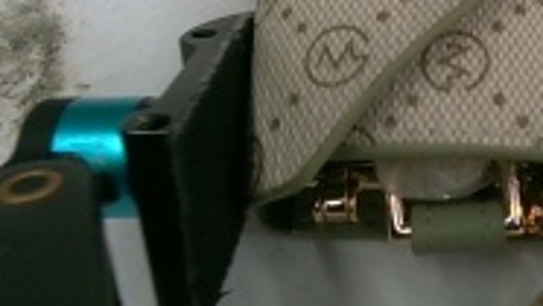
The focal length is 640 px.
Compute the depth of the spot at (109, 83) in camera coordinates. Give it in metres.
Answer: 0.12 m.
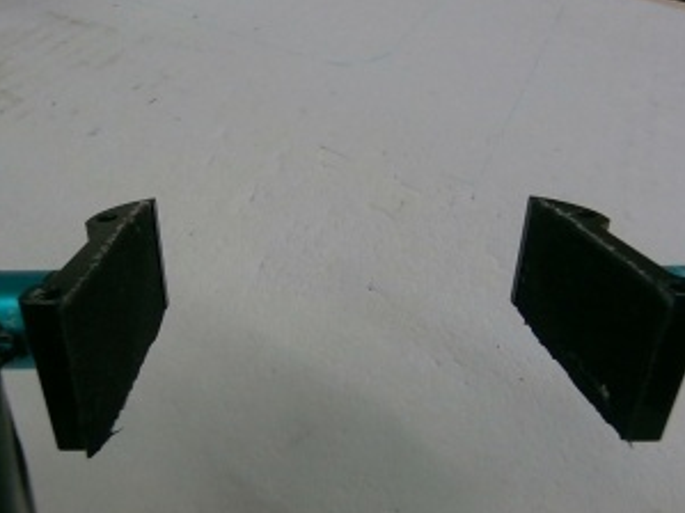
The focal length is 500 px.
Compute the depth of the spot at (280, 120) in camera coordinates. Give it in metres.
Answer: 0.22 m.
